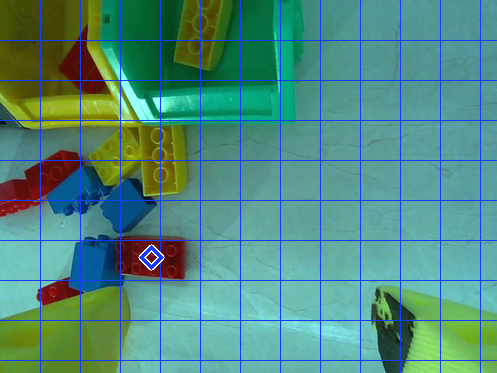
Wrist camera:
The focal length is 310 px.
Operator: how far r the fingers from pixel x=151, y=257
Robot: From the end effector fingertips to pixel x=151, y=257 it is 6.9 inches.
